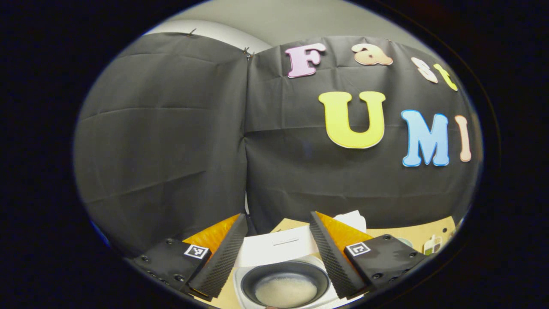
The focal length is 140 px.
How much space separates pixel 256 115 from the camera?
35.37 inches

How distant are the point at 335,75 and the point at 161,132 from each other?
0.995m

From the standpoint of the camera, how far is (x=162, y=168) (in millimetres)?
516

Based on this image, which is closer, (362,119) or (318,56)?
(362,119)

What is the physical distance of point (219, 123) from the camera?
792 millimetres

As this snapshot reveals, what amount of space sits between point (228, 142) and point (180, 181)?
1.361ft

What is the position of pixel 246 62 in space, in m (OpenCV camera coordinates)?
(-0.251, -0.963, 0.940)

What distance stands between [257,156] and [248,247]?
2.619ft

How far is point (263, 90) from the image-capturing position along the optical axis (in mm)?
869

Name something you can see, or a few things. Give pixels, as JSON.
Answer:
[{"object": "rice cooker", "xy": [285, 281]}, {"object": "wooden table", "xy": [422, 234]}]

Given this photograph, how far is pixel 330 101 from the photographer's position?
623 millimetres

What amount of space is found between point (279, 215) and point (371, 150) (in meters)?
0.726

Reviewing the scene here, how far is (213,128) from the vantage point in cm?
76.1

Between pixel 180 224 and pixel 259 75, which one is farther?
pixel 259 75

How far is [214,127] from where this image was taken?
2.514ft

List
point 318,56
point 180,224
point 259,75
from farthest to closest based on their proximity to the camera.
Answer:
point 259,75
point 318,56
point 180,224

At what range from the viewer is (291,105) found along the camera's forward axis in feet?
2.468

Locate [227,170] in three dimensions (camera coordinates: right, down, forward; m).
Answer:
(-0.304, 0.105, 0.852)
